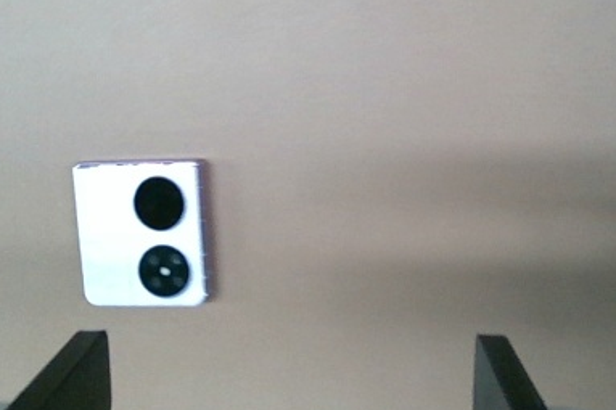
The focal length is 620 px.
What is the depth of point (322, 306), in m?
0.37
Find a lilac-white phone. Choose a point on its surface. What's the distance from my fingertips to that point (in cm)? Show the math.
Where the fingertips would meet: at (297, 351), depth ~ 16.4 cm
Lilac-white phone: at (145, 230), depth ~ 36.5 cm
Ahead = object depth - fingertip depth = 36.5 - 16.4 = 20.1 cm
Right of the fingertips ~ -10.3 cm
Down from the fingertips ~ 0.3 cm
Total distance = sqrt(ahead**2 + right**2 + down**2) = sqrt(20.1**2 + (-10.3)**2 + 0.3**2) = 22.6 cm
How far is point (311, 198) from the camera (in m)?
0.36
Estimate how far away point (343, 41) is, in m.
0.35
